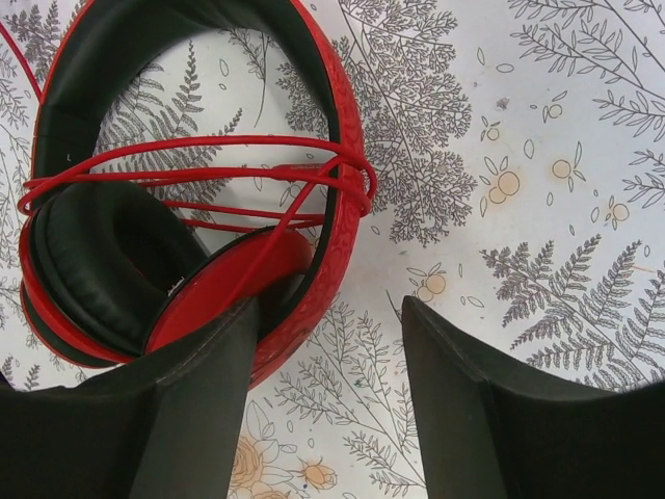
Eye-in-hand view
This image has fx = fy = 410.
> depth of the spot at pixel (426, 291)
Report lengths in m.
0.210 m
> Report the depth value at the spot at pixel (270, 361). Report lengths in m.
0.157 m
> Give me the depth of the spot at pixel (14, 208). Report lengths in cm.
24.3 cm
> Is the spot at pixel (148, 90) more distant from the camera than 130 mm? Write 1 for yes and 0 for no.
1
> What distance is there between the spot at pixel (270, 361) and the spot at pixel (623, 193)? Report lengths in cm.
17.5 cm
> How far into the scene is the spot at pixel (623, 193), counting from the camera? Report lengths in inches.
7.3 in
